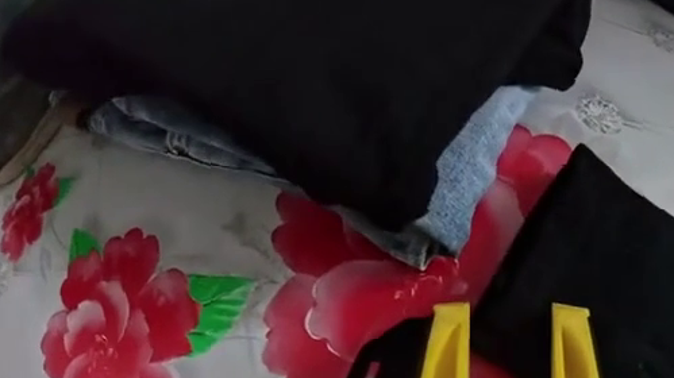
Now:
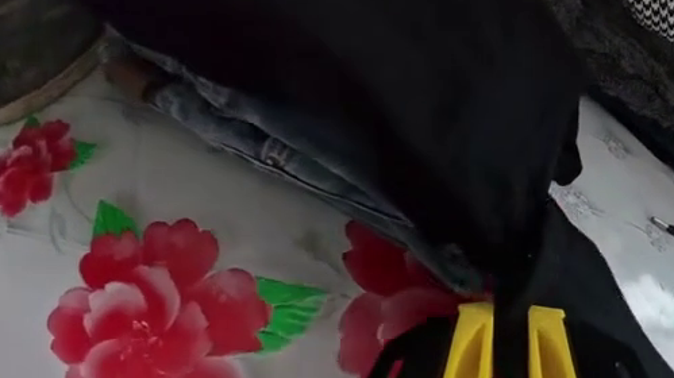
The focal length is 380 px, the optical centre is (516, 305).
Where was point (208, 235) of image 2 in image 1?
[151, 239]
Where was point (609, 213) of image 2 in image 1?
[656, 123]
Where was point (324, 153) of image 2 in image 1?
[198, 126]
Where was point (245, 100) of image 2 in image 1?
[131, 100]
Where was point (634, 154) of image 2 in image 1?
out of view
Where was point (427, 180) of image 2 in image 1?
[232, 125]
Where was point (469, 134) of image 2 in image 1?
[301, 42]
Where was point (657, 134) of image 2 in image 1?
out of view
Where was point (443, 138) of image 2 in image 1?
[247, 62]
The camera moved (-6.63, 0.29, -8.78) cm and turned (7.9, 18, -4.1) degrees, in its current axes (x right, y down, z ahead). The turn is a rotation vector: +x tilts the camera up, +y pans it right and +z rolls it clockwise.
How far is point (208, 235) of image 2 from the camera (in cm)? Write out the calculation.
Same point in image 1: (151, 239)
Lens distortion: too large to triangulate
Depth ≈ 17.5 cm
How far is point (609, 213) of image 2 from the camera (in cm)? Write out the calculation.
Same point in image 1: (656, 123)
Lens distortion: too large to triangulate
Depth ≈ 36.1 cm
